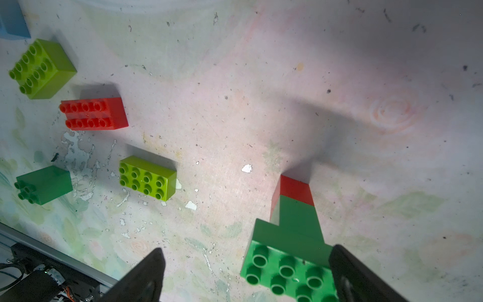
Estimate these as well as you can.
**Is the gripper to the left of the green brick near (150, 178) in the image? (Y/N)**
N

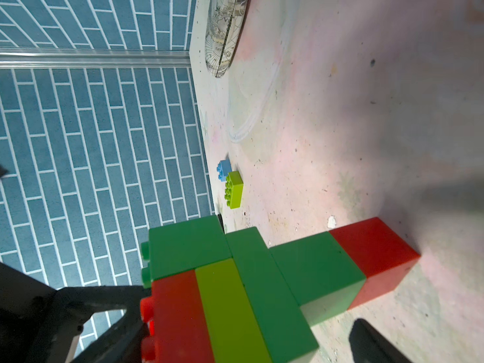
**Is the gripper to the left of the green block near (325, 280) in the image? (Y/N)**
Y

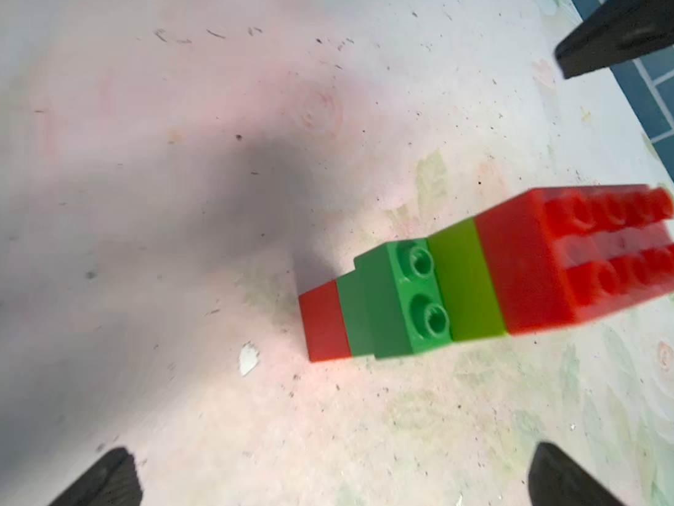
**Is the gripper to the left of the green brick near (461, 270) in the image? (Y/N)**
Y

